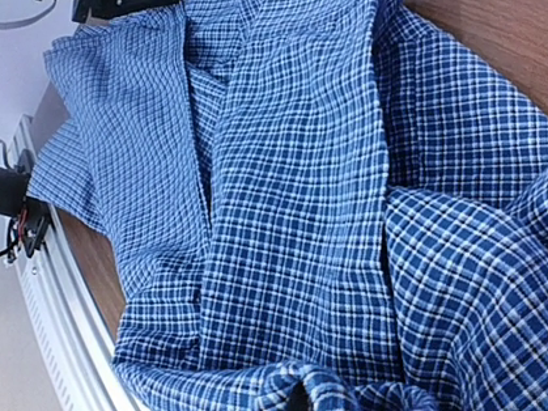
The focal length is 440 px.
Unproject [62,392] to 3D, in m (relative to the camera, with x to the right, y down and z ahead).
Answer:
(-0.222, 0.197, 0.402)

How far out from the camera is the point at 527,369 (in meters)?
0.094

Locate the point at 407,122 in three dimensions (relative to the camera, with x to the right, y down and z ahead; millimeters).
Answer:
(67, -41, 214)

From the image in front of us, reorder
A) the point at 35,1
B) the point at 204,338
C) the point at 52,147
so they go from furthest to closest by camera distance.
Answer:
the point at 35,1, the point at 52,147, the point at 204,338

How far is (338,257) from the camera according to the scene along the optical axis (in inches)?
6.78

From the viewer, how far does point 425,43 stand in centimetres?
21.2

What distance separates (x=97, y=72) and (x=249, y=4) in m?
0.186

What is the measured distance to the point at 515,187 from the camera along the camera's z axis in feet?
0.567

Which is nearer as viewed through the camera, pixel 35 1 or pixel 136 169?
pixel 136 169

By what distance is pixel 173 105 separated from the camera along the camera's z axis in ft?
1.053

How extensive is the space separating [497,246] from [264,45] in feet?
0.637

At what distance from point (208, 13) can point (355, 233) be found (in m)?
0.273

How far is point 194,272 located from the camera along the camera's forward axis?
23.2 centimetres

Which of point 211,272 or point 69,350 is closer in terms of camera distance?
point 211,272

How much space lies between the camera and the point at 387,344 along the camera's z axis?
15.0 centimetres

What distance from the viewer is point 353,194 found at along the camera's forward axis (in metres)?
0.173

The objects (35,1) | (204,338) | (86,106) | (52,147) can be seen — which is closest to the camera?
(204,338)

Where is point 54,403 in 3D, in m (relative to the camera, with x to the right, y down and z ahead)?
(-0.239, 0.217, 0.411)

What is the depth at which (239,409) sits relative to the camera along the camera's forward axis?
0.122 metres

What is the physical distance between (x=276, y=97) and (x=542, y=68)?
0.139 metres

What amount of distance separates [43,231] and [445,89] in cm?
48.0

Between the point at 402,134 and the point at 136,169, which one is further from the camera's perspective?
the point at 136,169

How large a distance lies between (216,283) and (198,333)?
0.031 meters
